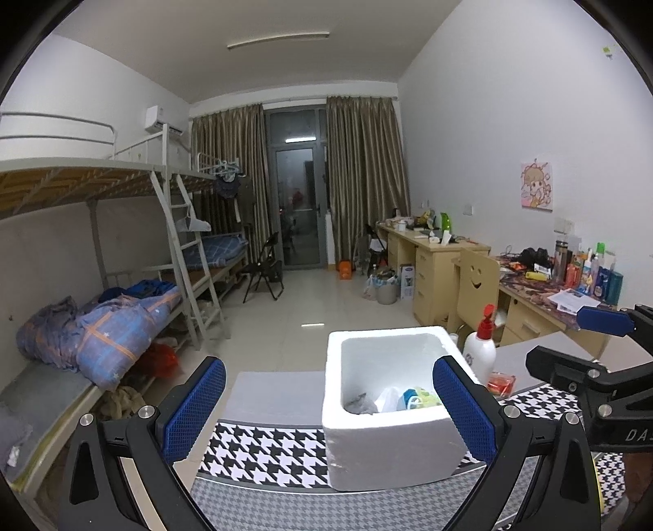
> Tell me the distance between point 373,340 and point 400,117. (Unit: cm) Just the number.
412.5
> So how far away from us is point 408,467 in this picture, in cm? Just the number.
22.5
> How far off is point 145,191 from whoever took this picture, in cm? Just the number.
200.5
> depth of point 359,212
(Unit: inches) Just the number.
142.3
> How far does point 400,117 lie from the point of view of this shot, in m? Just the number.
3.246
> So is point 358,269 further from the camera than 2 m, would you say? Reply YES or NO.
YES.
